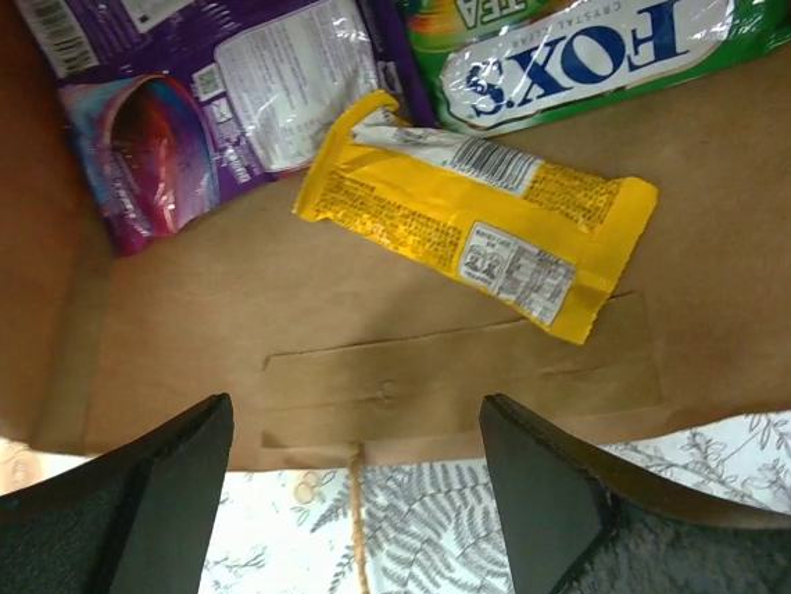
Which way, right or left in the camera view, would the yellow packet near (534, 232) need to slide to close the horizontal gap with the purple snack packet near (197, 100)?
A: left
B: right
A
Which of right or left would make the claim 'the yellow packet near (534, 232) isn't on the gripper's ___' a lie, judging by the camera view?
A: right
B: left
A
Calling sorted(objects, key=lambda o: o.y) on pixel coordinates with y pointing down, which is first, the yellow packet near (534, 232) or the purple snack packet near (197, 100)?
A: the yellow packet
B: the purple snack packet
B
Which side of the image is free of the paper bag near (56, 346), right or left?
A: left
B: right
B
Would turning the camera right swing it away from or toward the paper bag near (56, 346)?
A: toward
B: away from
B
To close up the packing gap between the gripper and the purple snack packet near (197, 100), which direction should the purple snack packet near (197, 100) be pushed, as seen from the camera, right or left?
A: right
B: left
A
